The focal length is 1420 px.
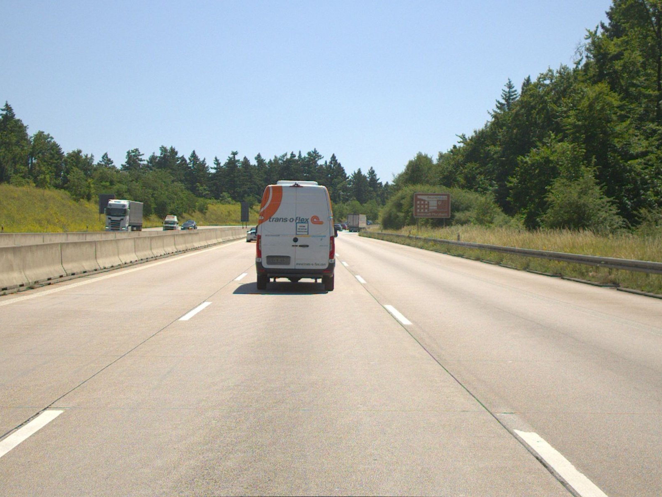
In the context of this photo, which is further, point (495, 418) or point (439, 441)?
point (495, 418)

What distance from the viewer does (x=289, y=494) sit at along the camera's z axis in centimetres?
818

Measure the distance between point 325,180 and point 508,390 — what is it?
76.6 ft

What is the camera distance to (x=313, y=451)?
9857 mm

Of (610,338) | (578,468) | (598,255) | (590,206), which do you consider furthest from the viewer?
(590,206)

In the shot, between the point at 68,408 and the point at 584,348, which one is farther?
the point at 584,348

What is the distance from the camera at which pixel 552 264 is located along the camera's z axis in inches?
2136

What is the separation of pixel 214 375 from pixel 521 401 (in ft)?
11.6

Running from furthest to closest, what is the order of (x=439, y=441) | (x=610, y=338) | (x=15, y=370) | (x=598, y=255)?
(x=598, y=255), (x=610, y=338), (x=15, y=370), (x=439, y=441)

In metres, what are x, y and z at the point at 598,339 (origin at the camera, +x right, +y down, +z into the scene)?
(3.93, 1.33, 20.90)

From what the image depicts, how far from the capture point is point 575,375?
15.5m

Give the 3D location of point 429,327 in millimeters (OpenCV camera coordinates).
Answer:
(1593, 1267, 22880)

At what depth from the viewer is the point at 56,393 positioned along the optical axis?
13.0 metres

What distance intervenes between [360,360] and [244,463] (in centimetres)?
760

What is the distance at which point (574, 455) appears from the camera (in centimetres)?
988

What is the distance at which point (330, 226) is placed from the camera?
33201 millimetres

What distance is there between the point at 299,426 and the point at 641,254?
3676 centimetres

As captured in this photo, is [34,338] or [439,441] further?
[34,338]

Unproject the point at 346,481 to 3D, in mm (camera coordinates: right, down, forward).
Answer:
(91, 1414, 8681)

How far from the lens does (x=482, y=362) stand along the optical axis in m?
17.0

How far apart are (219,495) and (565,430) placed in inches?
150

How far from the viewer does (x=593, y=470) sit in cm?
922

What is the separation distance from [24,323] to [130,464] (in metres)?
13.1
